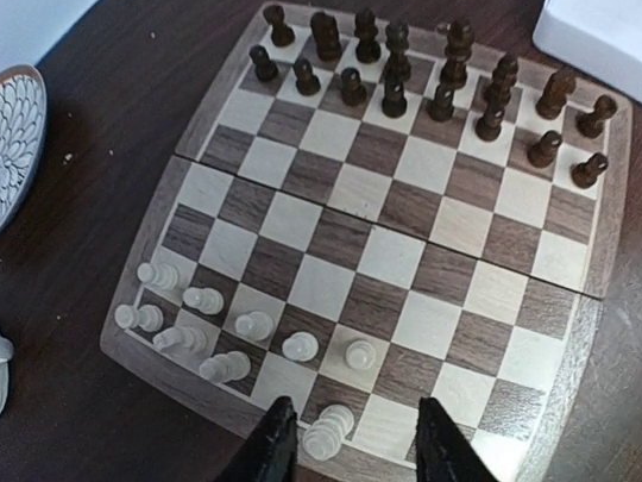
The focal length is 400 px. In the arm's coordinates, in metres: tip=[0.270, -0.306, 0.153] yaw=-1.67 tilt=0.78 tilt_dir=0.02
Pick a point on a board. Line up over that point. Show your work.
Board: pixel (411, 237)
Going straight down, the gripper lands at: (381, 381)
Error right in the picture ≈ 0.017 m
Error up in the picture ≈ 0.078 m
Picture right, in the arm's axes = (cos(yaw), sin(yaw)) = (cos(-1.67), sin(-1.67)) = (-0.099, -0.995)
Picture up, in the arm's axes = (-sin(yaw), cos(yaw)) = (0.995, -0.099)
Move = error right × picture right + error up × picture up = 0.017 × (-0.099, -0.995) + 0.078 × (0.995, -0.099) = (0.076, -0.025) m
New position = tip + move = (0.270, -0.306) + (0.076, -0.025) = (0.346, -0.331) m
Length of the move = √(0.076² + (-0.025)²) = 0.080 m
Already lined up (within 0.02 m)? 0.080 ≥ 0.02, so no
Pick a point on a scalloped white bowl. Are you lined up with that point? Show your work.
Scalloped white bowl: pixel (18, 116)
Going straight down, the gripper lands at: (381, 381)
Error right in the picture ≈ -0.376 m
Error up in the picture ≈ 0.214 m
Picture right, in the arm's axes = (cos(yaw), sin(yaw)) = (cos(-1.67), sin(-1.67)) = (-0.099, -0.995)
Picture up, in the arm's axes = (-sin(yaw), cos(yaw)) = (0.995, -0.099)
Move = error right × picture right + error up × picture up = -0.376 × (-0.099, -0.995) + 0.214 × (0.995, -0.099) = (0.250, 0.353) m
New position = tip + move = (0.270, -0.306) + (0.250, 0.353) = (0.520, 0.047) m
Length of the move = √(0.250² + 0.353²) = 0.433 m
Lined up (within 0.02 m)? 0.433 ≥ 0.02, so no
